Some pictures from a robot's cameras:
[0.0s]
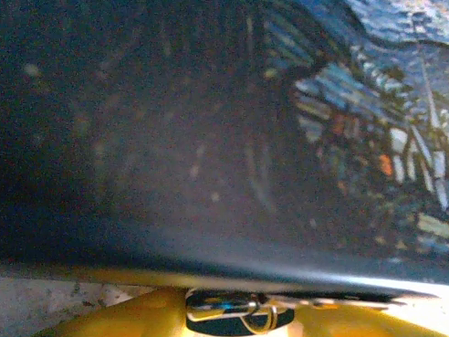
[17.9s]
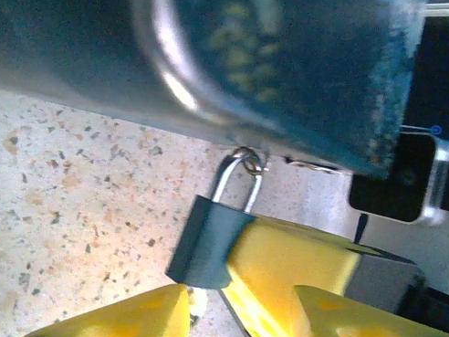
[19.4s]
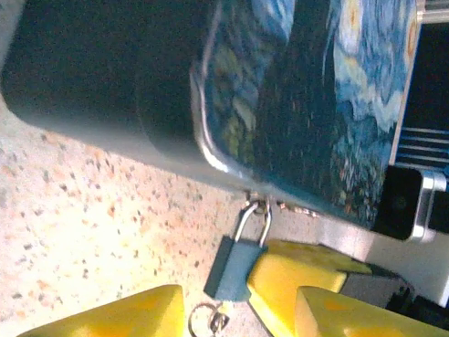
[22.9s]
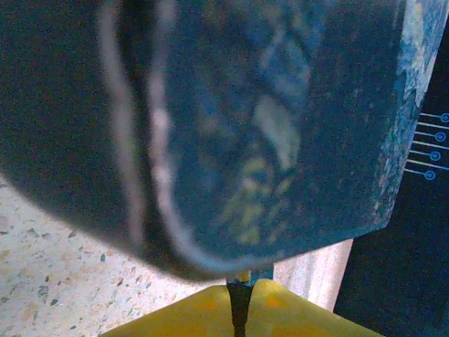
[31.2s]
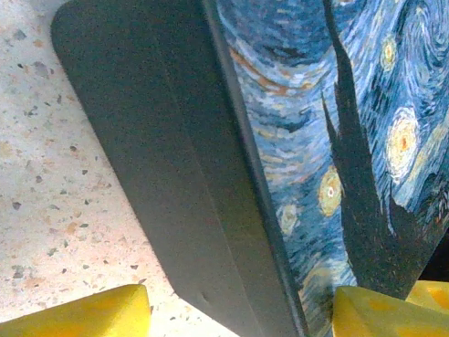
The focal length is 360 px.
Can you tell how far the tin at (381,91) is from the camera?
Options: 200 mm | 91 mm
91 mm

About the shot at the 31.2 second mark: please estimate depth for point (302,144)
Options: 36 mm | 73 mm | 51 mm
73 mm

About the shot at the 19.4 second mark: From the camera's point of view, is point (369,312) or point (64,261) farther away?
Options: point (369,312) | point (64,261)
point (64,261)

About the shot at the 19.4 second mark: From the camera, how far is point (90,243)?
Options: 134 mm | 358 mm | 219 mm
134 mm

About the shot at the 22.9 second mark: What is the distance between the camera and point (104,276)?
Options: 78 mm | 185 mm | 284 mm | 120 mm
120 mm

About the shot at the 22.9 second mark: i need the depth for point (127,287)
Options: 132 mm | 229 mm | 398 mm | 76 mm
132 mm

